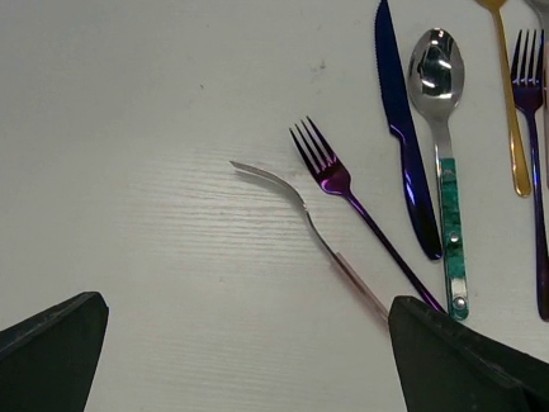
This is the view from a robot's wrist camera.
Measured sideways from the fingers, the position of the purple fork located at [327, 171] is 5.0 cm to the right.
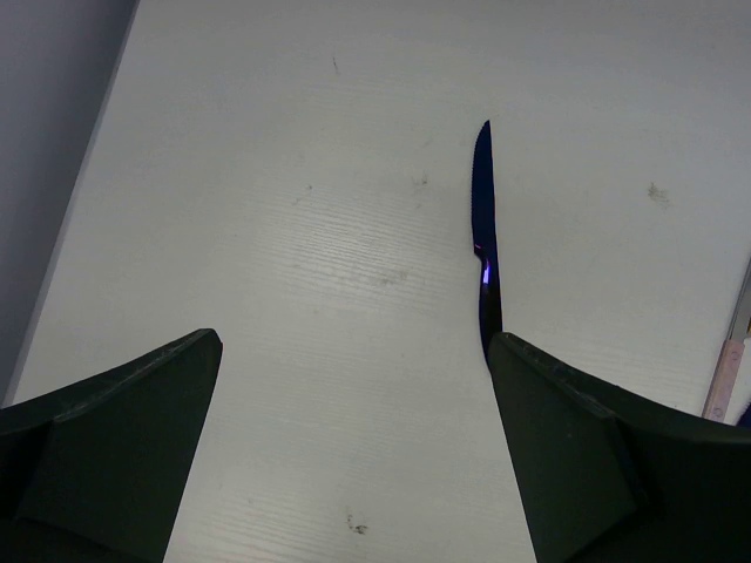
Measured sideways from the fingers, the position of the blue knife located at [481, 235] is 9.4 cm to the right.
